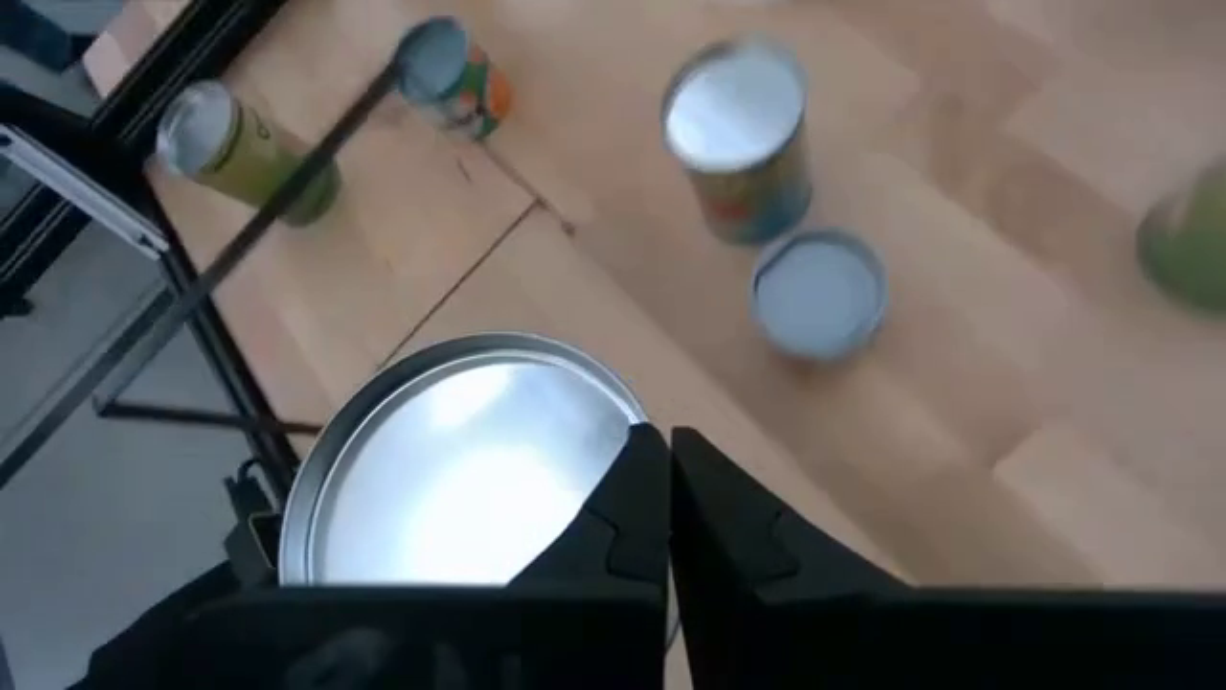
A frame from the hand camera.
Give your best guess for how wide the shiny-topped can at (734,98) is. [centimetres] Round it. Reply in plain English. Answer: Somewhere near 6cm.
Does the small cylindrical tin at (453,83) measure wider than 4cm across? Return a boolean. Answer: True
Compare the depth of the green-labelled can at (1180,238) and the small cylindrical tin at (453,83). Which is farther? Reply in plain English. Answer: I think the small cylindrical tin.
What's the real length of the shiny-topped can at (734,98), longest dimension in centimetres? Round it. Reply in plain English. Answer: around 11cm
